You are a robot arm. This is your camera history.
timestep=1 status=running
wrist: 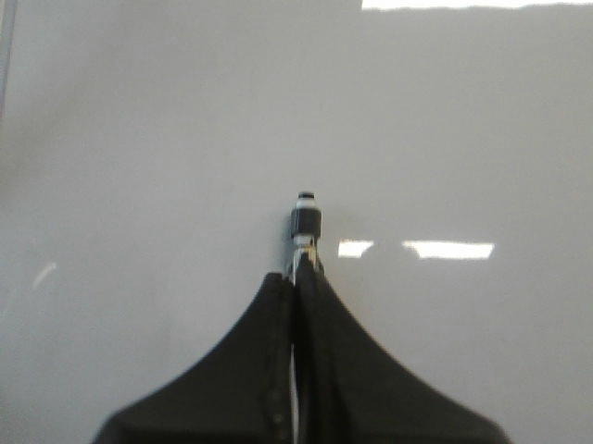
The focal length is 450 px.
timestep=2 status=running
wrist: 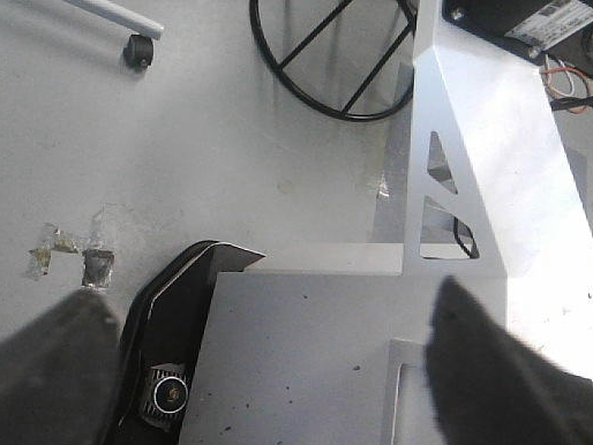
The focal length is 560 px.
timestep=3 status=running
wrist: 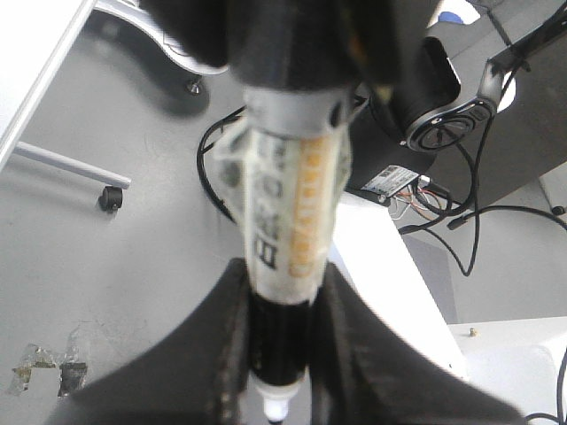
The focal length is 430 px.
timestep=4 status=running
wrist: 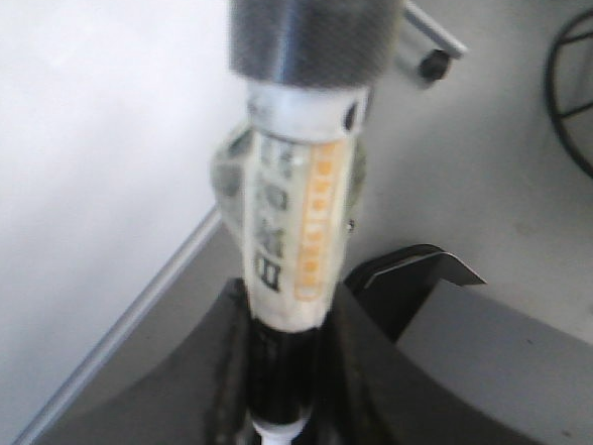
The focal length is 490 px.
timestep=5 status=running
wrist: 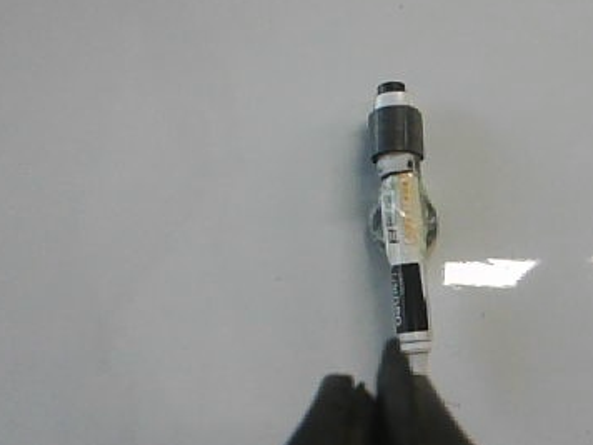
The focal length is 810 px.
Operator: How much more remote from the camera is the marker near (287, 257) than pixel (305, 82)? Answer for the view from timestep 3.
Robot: 2.1 centimetres.
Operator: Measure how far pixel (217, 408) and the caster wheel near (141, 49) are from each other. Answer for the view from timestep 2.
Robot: 67.9 centimetres.
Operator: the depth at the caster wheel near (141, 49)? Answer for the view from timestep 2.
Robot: 106.1 centimetres.
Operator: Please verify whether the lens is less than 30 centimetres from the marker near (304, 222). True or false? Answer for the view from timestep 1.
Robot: False.
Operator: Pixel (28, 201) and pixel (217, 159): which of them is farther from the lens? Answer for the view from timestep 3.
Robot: Pixel (28, 201).
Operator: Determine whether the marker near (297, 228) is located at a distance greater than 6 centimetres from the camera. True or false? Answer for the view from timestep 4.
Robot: True.
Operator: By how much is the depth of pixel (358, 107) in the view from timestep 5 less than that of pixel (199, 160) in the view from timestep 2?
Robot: 74.6 centimetres.
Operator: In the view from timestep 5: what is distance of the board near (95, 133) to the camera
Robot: 38.7 centimetres.
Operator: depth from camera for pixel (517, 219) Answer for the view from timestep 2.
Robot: 48.3 centimetres.
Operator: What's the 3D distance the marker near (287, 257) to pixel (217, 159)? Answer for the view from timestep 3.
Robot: 2.5 centimetres.
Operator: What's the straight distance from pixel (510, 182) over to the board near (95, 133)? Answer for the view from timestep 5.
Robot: 19.0 centimetres.
